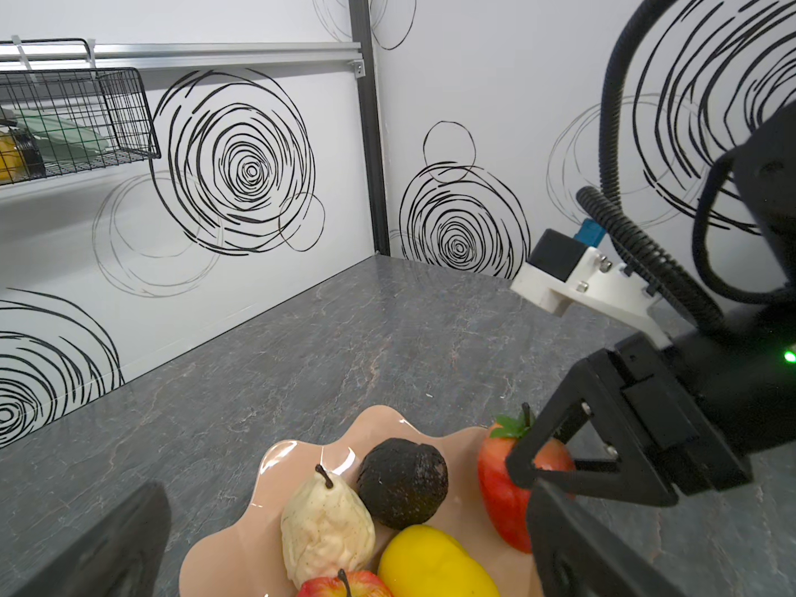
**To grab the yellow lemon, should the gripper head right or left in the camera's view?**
right

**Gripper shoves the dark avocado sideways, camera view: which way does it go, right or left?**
right

